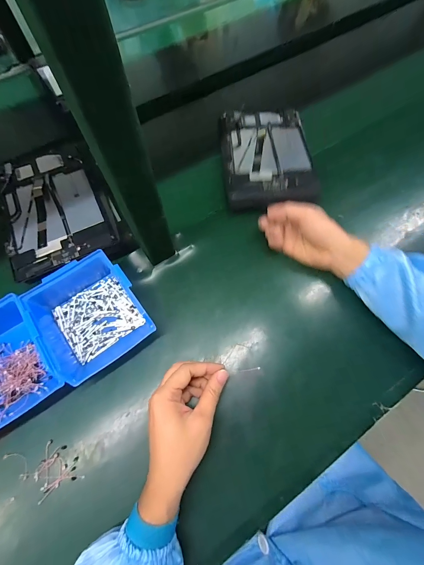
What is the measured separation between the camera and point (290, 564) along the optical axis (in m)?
0.29

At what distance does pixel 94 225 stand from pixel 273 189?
11.37 inches

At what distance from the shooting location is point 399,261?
341 mm

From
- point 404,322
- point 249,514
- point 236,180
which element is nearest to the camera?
point 249,514

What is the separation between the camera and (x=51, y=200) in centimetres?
42.1

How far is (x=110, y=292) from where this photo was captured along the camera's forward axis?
39.6cm

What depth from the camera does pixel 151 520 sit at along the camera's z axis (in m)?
0.24

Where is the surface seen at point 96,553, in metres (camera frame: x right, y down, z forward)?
(-0.109, 0.256, 0.246)

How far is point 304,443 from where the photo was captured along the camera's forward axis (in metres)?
0.32

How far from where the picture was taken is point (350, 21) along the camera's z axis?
64.3 cm

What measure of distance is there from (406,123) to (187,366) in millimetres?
707

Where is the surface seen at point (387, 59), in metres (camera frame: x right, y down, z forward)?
(0.906, -1.155, 1.345)

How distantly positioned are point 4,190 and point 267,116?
503 mm

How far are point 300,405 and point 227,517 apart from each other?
0.15 metres

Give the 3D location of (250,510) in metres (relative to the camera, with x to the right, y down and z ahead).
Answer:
(0.046, 0.269, 0.306)

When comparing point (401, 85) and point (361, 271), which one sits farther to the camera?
point (401, 85)

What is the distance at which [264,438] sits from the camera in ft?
1.09

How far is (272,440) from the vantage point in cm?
32.9

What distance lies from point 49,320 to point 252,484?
34.7cm

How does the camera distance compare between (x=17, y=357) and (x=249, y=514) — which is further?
(x=17, y=357)

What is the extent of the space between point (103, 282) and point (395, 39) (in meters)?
1.85

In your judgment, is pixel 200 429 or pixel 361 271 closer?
pixel 200 429

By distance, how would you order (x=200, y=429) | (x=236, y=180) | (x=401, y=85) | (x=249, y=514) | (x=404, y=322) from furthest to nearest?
1. (x=401, y=85)
2. (x=236, y=180)
3. (x=404, y=322)
4. (x=249, y=514)
5. (x=200, y=429)
